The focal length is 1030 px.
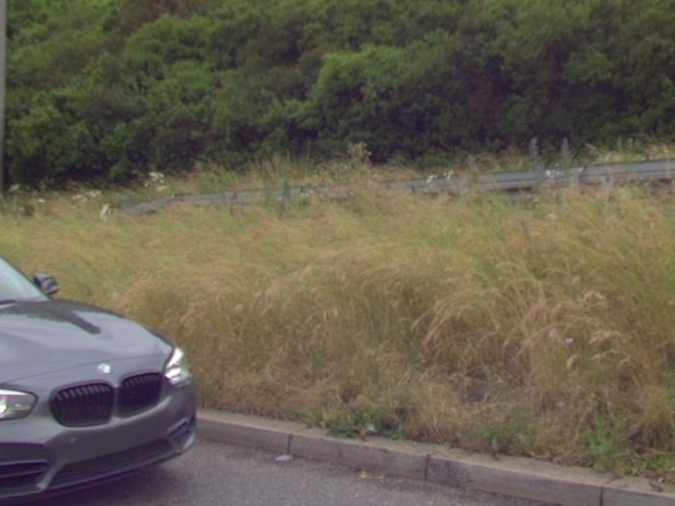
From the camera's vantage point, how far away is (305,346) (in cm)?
745

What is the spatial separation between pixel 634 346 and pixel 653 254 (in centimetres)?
60

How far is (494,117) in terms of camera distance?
85.2 feet

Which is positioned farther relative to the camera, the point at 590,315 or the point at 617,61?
the point at 617,61

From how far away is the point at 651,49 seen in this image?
23.3 m

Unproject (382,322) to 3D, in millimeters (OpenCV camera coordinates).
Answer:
(317, 477, 7305)

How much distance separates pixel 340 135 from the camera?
2861cm

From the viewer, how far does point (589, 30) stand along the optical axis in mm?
24125

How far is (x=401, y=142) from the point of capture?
1107 inches

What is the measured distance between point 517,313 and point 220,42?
97.4ft

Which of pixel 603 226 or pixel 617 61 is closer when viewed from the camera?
pixel 603 226

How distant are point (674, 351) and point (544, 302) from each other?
1.17 meters

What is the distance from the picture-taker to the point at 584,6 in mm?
24532

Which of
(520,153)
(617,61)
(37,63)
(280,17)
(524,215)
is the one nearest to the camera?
(524,215)

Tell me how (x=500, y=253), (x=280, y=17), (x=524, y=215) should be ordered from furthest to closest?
(x=280, y=17)
(x=524, y=215)
(x=500, y=253)

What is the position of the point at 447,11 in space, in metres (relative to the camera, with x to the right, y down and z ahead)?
(3.32, -7.10, 30.68)

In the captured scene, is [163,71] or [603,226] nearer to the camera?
[603,226]

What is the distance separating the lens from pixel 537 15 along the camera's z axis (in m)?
24.3

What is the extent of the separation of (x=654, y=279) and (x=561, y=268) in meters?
0.71

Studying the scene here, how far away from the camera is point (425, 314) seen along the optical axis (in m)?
7.30

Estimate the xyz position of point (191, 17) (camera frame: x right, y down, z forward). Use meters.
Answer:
(-5.88, -9.23, 40.80)

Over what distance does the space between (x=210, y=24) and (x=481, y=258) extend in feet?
102

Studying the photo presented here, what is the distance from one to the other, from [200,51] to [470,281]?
29.4 meters
